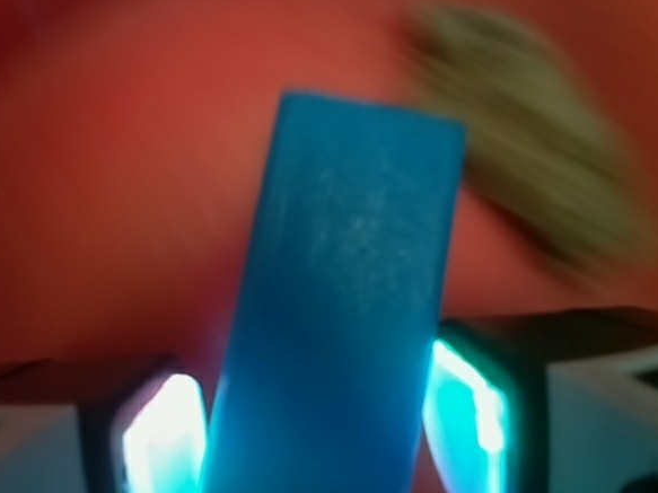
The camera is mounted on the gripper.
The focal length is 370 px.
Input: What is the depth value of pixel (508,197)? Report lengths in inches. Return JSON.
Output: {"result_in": 3.4}
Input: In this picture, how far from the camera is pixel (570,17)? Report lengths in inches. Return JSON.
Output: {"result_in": 3.5}
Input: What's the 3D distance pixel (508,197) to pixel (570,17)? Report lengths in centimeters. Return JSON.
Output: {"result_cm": 5.0}
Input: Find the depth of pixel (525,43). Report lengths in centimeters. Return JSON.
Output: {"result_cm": 8.7}
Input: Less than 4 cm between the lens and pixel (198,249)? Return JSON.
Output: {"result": false}
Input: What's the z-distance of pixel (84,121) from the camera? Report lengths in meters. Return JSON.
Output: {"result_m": 0.072}
